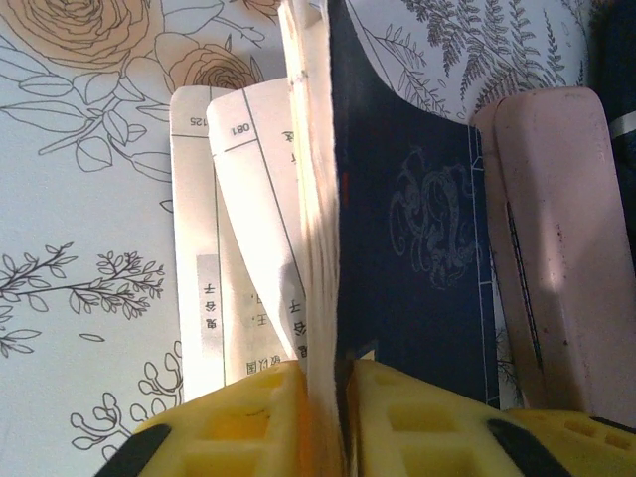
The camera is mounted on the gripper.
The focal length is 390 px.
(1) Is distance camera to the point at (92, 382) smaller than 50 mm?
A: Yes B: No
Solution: B: No
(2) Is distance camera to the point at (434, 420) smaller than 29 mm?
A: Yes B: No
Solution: B: No
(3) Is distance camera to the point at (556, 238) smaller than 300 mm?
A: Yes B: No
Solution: A: Yes
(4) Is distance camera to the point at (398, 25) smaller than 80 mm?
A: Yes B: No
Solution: B: No
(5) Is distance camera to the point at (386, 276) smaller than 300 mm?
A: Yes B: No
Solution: A: Yes
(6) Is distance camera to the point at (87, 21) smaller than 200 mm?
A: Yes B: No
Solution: A: Yes
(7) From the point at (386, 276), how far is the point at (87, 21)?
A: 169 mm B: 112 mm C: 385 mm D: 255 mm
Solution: B: 112 mm
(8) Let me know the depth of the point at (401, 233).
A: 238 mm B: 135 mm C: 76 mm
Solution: B: 135 mm
